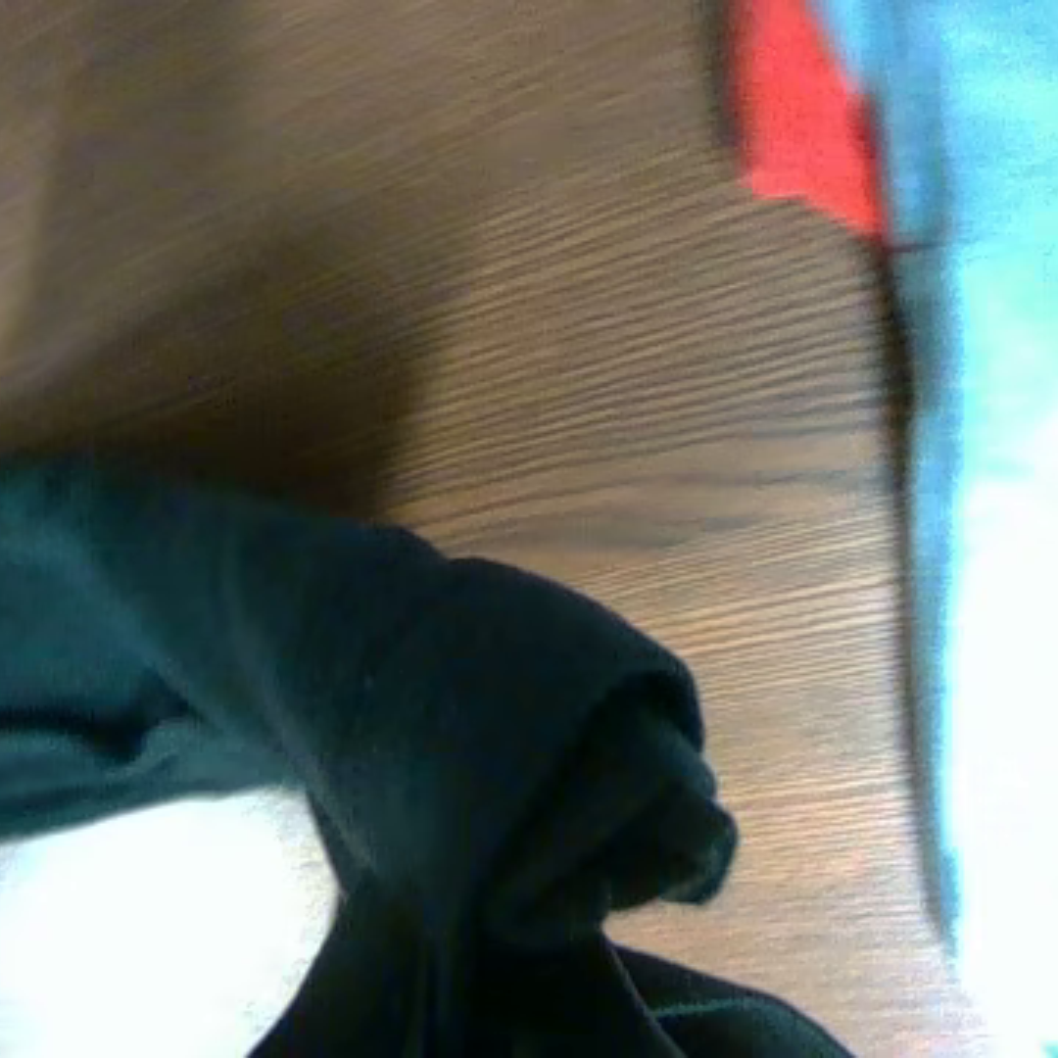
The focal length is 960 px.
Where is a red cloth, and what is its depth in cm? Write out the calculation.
Location: (806, 148)
Endpoints: (741, 127), (866, 109)
Size in the image = √((866 - 741)² + (127 - 109)²) = 126 px
Actual size ≈ 2.2 cm
Distance from the camera = focal length × actual size / size in the image = 960 × 2.2 / 126 = 16.8 cm
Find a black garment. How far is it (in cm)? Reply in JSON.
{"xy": [42, 645], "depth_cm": 27.5}
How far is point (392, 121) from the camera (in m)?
0.205
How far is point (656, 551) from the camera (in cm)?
22.4
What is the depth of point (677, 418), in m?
0.212
